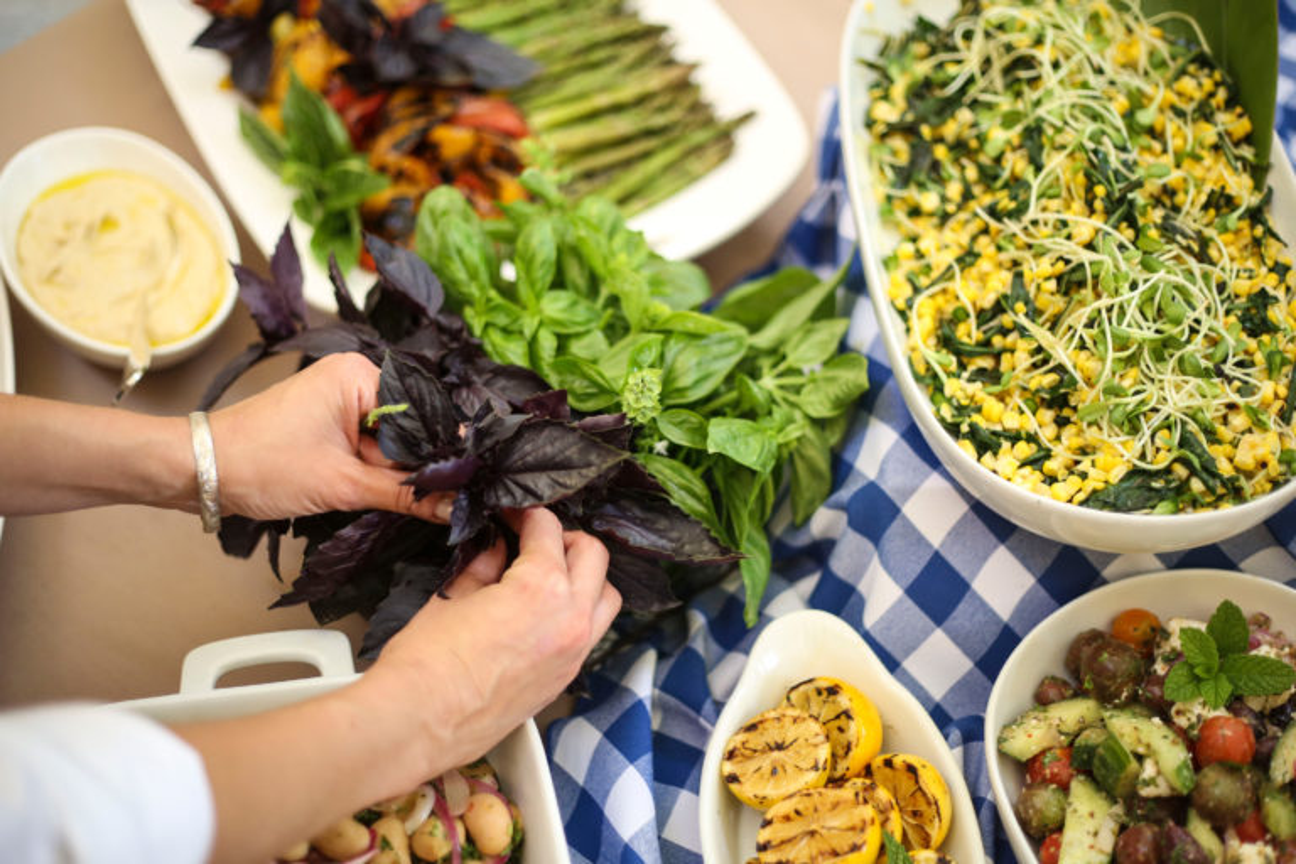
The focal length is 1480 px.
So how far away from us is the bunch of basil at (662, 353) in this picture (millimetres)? Approximately 791 mm.
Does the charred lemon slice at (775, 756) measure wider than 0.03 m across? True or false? true
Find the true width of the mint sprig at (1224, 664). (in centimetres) Approximately 6 cm.
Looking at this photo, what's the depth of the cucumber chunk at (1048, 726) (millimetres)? 727 mm or so.
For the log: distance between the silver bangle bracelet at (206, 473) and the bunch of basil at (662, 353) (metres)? Roughly 0.24 m in a straight line.
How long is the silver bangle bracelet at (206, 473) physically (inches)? About 2 in, I think.
